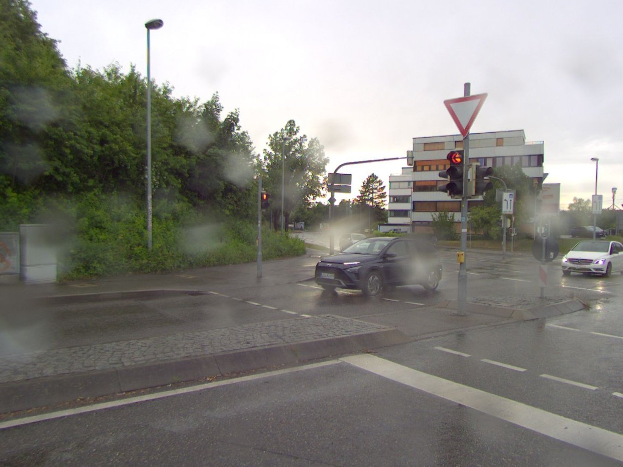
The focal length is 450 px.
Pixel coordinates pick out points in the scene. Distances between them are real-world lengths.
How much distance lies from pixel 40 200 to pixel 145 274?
4360 millimetres

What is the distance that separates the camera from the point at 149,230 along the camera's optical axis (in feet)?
51.2

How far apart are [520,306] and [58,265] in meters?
11.9

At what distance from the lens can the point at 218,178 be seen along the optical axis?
23.5 meters

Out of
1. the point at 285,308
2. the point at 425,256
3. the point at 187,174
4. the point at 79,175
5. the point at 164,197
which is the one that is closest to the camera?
the point at 285,308

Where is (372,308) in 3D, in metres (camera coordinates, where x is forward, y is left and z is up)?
(9.01, -1.21, -1.44)

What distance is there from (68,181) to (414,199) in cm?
6389

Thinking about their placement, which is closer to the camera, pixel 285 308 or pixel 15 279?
pixel 285 308

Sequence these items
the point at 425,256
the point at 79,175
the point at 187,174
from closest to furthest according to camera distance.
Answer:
the point at 425,256 < the point at 79,175 < the point at 187,174

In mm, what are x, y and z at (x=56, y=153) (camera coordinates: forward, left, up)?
(14097, 8219, 2476)

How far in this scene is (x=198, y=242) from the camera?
58.1 feet

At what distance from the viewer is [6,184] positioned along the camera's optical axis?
13886mm

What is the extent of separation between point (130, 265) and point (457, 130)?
10.5 m

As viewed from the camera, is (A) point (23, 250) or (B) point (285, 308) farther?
(A) point (23, 250)

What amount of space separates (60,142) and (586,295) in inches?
626

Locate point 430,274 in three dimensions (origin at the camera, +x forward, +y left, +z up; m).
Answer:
(13.28, -3.50, -1.17)

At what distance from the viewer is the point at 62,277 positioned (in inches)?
464

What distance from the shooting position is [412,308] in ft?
29.3

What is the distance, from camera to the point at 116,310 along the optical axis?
1373cm

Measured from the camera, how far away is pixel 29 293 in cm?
886

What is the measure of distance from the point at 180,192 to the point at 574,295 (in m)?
17.4

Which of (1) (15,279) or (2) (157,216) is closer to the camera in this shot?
(1) (15,279)

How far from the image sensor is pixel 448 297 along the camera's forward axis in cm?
974
